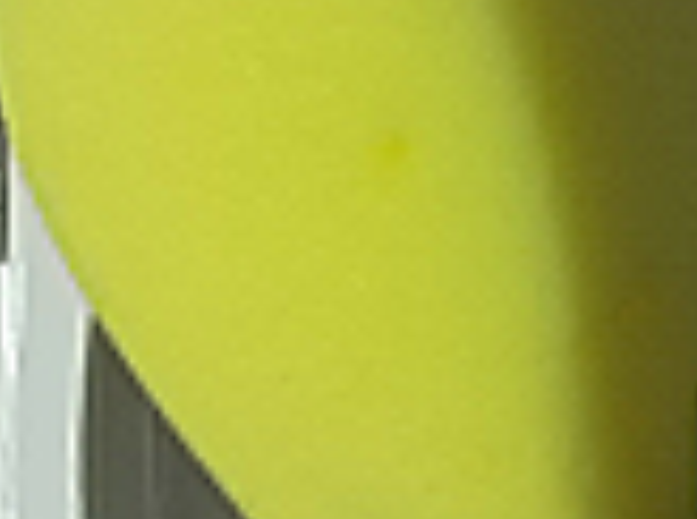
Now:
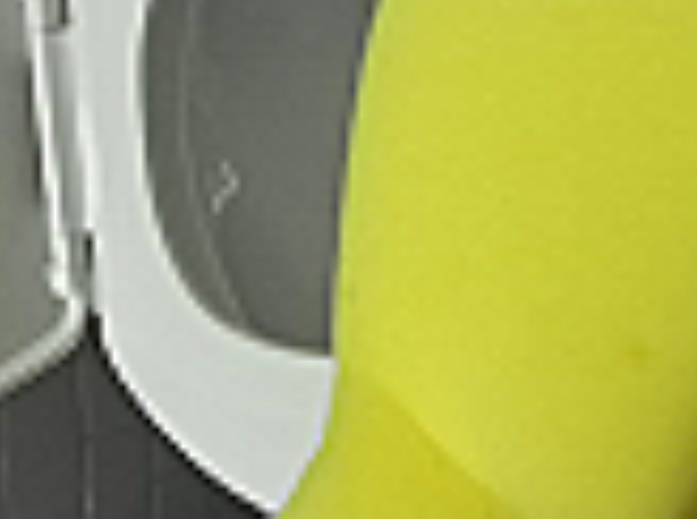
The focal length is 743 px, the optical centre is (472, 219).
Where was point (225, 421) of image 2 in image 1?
out of view
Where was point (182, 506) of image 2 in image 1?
out of view
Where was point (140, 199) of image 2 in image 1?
[67, 518]
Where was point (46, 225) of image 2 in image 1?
out of view
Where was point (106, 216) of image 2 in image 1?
out of view
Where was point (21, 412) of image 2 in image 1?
out of view
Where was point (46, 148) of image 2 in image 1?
out of view
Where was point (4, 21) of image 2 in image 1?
out of view
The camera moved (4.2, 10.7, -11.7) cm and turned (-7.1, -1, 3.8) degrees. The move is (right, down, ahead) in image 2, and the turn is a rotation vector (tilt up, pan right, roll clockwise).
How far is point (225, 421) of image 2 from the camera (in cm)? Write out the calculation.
Match in image 1: out of view, so can't triangulate
Estimated depth ≈ 38.2 cm
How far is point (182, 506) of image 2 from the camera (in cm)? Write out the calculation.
Match in image 1: out of view, so can't triangulate
Estimated depth ≈ 90.6 cm
